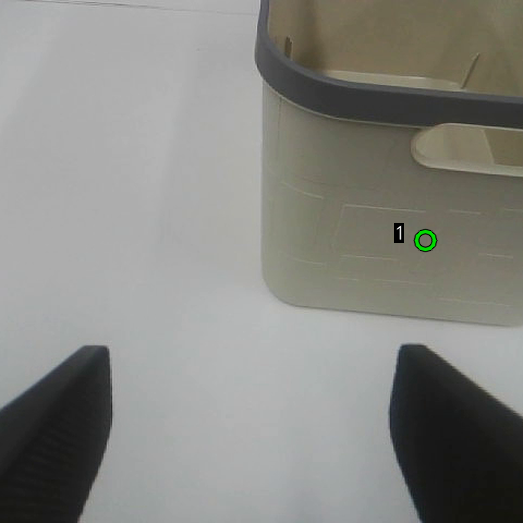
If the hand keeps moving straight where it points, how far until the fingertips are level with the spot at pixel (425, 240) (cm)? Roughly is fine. 20
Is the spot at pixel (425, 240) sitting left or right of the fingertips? right
